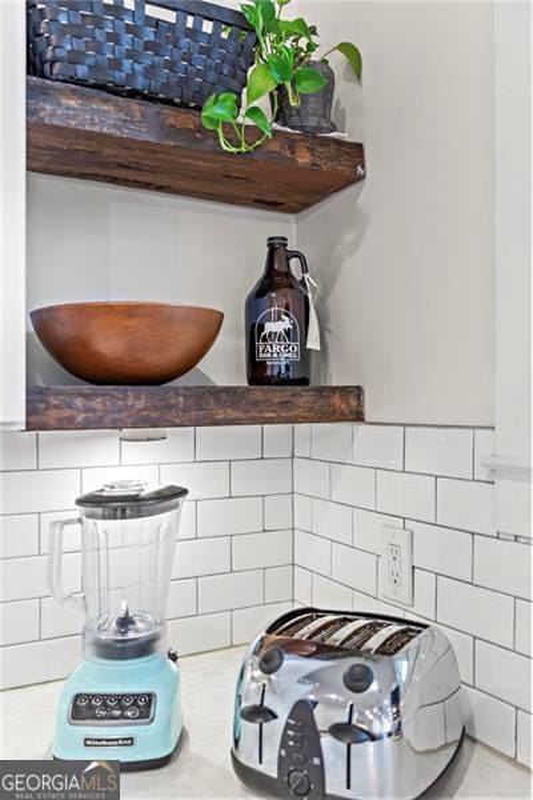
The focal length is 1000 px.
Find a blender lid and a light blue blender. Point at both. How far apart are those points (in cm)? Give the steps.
Blender lid: at (132, 499), depth ≈ 149.2 cm
Light blue blender: at (120, 628), depth ≈ 152.2 cm
Difference in the image plane ≈ 20.1 cm
Depth difference = 152.2 − 149.2 = 3.0 cm
Straight-line distance = √(difference in the image plane² + depth difference²) = √(20.1² + 3.0²) = 20.3 cm
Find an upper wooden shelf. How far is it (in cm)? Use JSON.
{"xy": [179, 152], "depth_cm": 150.7}
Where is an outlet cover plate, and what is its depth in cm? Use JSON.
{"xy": [397, 564], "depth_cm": 156.8}
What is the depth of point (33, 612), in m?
1.637
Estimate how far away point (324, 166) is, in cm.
160.4
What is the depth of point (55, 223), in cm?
164.5
